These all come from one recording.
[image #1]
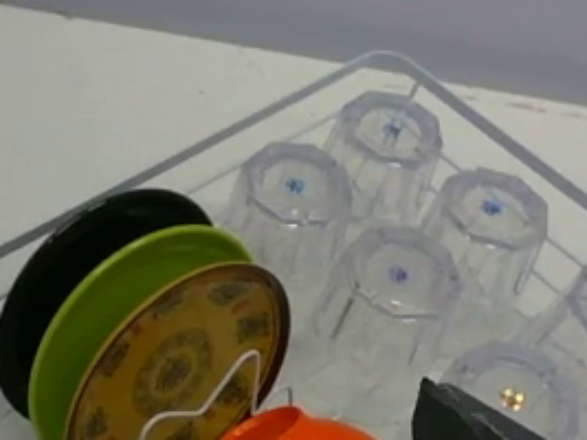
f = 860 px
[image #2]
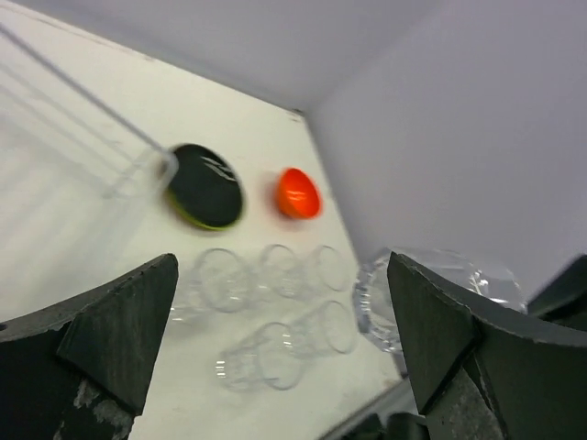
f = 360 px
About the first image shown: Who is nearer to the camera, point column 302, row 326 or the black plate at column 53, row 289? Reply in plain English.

The closer one is the black plate at column 53, row 289.

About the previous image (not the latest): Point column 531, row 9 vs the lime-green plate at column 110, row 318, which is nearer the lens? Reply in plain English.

It's the lime-green plate at column 110, row 318.

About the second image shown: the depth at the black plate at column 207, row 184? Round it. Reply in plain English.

I'd say 58 cm.

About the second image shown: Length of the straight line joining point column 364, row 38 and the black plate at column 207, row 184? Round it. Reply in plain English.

~51 cm

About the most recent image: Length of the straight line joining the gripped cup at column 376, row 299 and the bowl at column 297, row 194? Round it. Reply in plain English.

Close to 53 cm.

